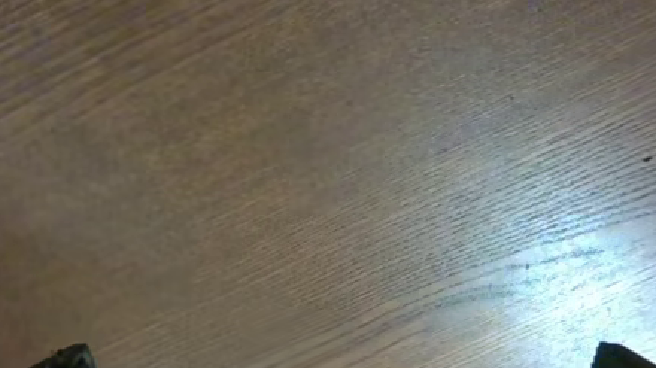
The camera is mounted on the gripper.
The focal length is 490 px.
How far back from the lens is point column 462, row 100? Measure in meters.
0.214 m
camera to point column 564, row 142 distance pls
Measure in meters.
0.225 m
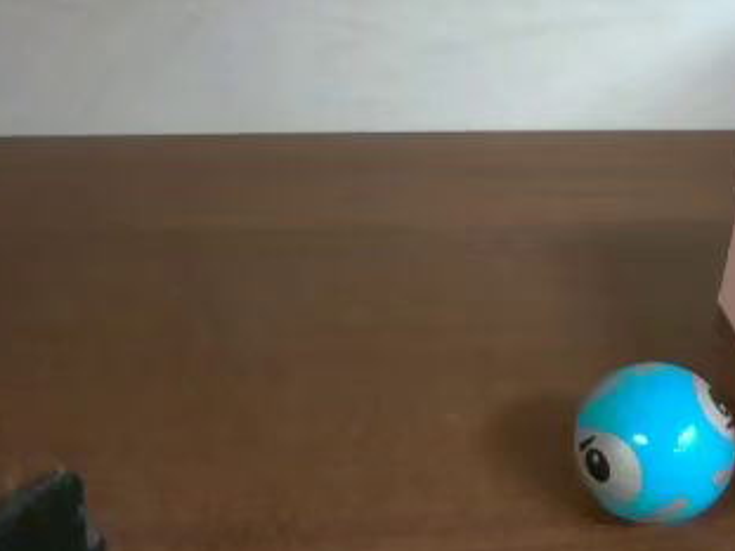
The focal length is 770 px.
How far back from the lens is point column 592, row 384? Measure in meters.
0.356 m
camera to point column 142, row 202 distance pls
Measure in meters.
0.537 m
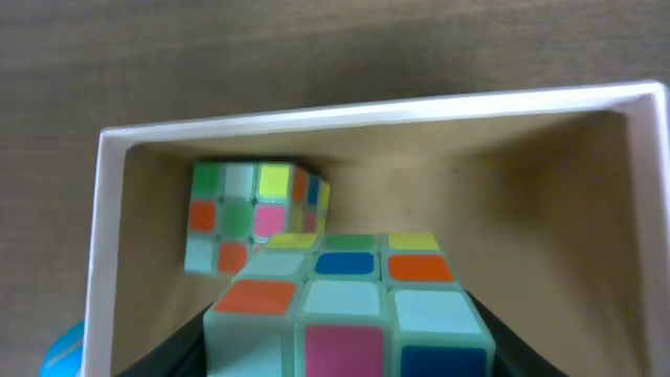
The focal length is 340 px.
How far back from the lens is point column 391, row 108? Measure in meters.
0.108 m
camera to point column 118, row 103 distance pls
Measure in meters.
0.272 m
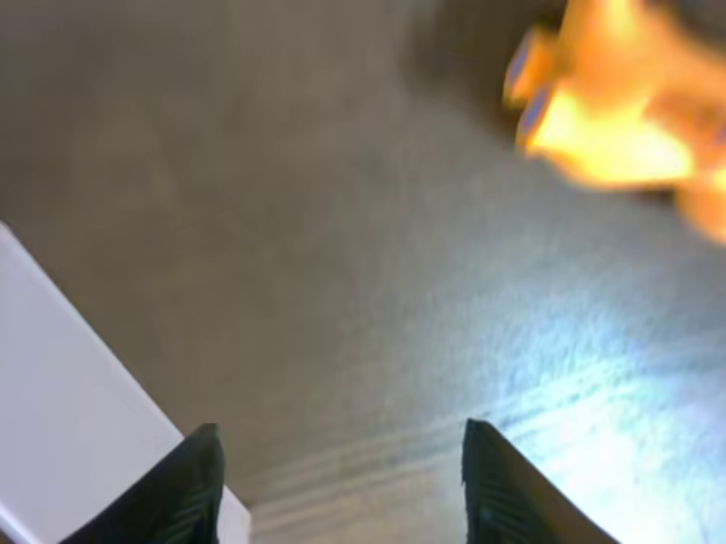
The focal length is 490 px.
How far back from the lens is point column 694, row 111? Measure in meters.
0.170 m
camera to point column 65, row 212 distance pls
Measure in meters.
0.202 m
